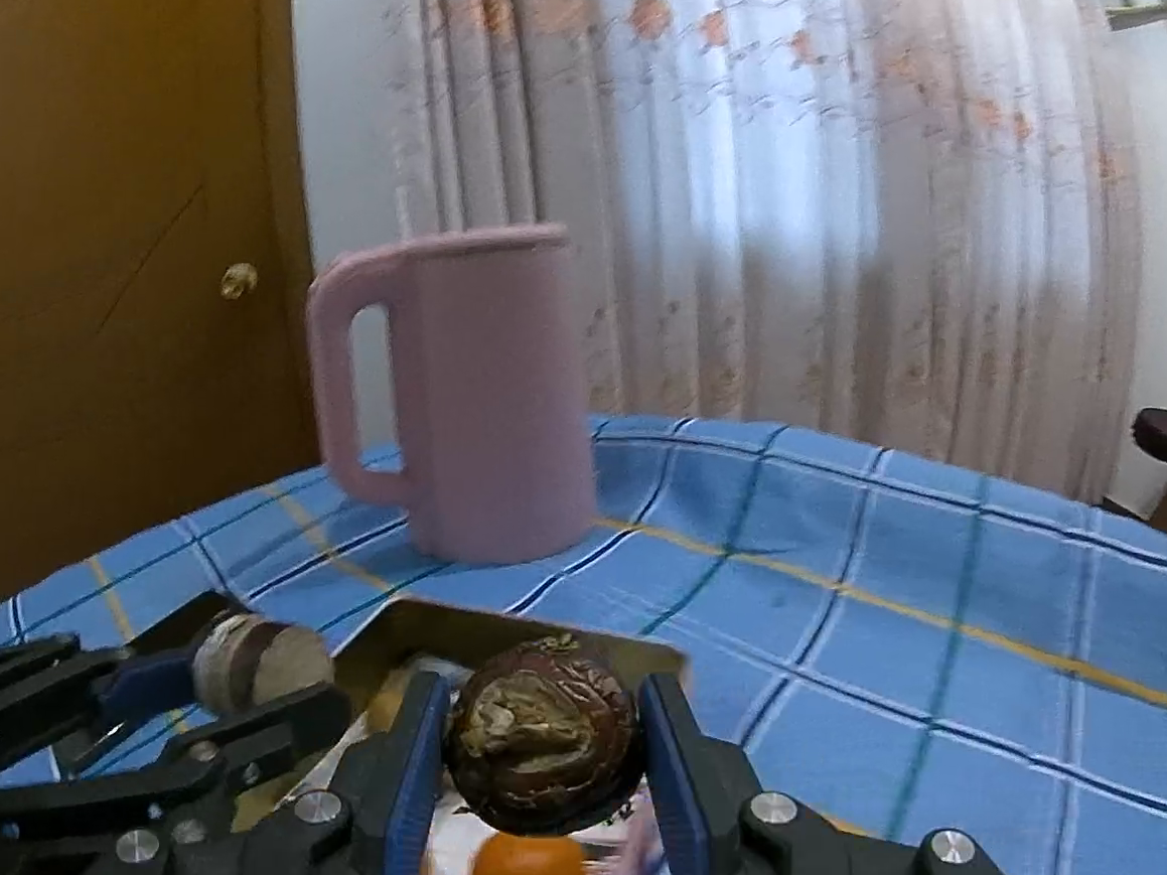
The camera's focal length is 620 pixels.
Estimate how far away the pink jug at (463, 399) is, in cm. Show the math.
Physical size ≈ 16.9 cm
Opposite edges: (318, 416), (584, 386)
Size in pixels = √((584 − 318)² + (416 − 386)²) = 268 px
Depth = focal length × physical size / size in pixels = 620 × 16.9 / 268 = 39.1 cm
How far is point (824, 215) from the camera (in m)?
1.013
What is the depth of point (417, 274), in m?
0.337
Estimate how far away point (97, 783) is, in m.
0.096
